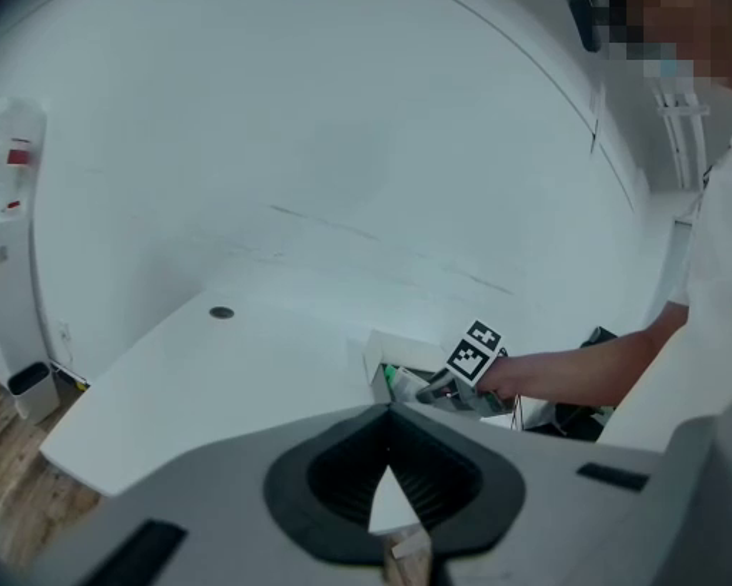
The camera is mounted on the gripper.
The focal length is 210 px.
How much distance separates the camera from the spot at pixel (357, 206)? Answer in a sentence.
The camera is 632mm from the spot at pixel (357, 206).
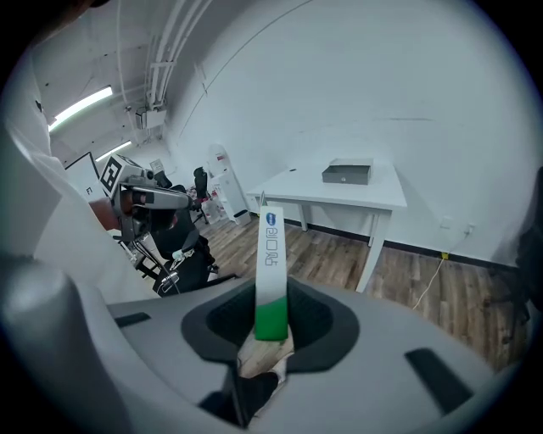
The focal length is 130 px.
How much distance separates the camera from the spot at pixel (204, 242)? Answer in a sentence.
The camera is 1012mm from the spot at pixel (204, 242).
